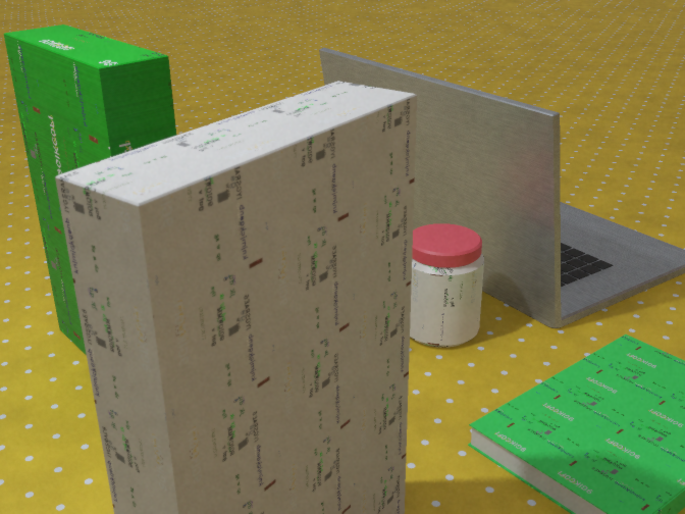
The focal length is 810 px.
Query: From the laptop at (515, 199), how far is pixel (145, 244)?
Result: 51.7 cm.
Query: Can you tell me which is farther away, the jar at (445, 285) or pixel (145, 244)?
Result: The jar at (445, 285).
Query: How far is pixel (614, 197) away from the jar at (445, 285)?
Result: 47.3 cm.
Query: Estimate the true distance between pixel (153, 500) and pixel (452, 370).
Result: 40.5 cm.
